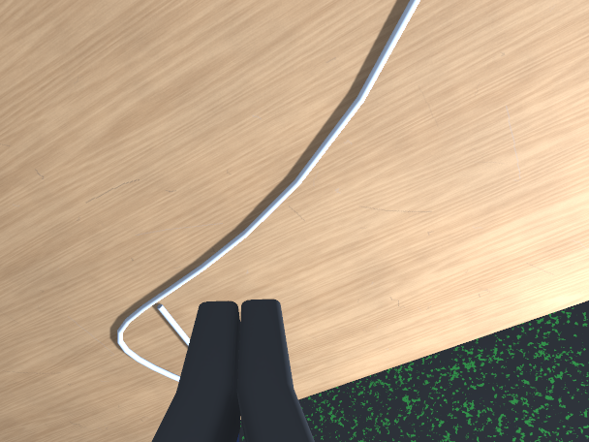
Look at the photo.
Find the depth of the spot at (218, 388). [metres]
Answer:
0.084m
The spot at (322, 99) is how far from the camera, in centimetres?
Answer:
22.6cm
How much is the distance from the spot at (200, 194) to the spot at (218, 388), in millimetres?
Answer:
184mm
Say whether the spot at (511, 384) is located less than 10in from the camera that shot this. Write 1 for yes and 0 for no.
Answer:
0
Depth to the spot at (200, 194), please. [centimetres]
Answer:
25.6cm
